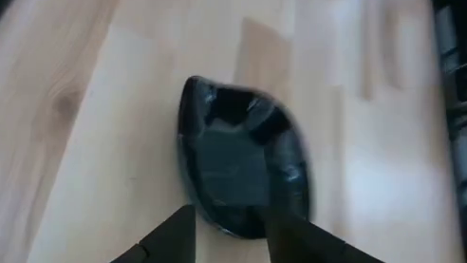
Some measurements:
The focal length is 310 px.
[INFO] pixel of the leaf-shaped plate: (246, 169)
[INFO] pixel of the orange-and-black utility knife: Not in frame
